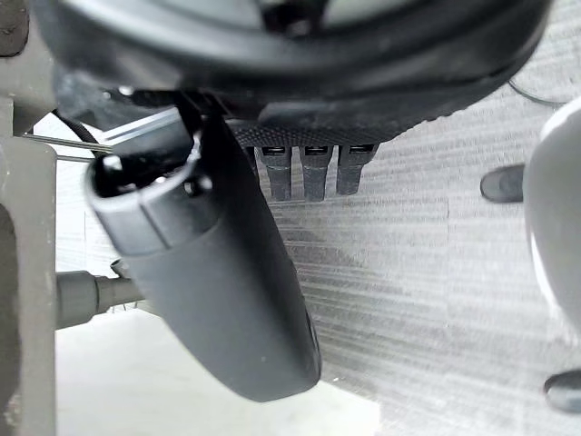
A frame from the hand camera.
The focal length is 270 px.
Input: What's the depth to the spot at pixel [238, 315]? No need to be exact.
Output: 61 mm
Input: Is the spot at pixel [404, 123] nearer than 100 mm to the camera or not?
Output: Yes
Input: Would the spot at pixel [477, 396] be more than 1000 mm from the camera in this shot?
Output: No
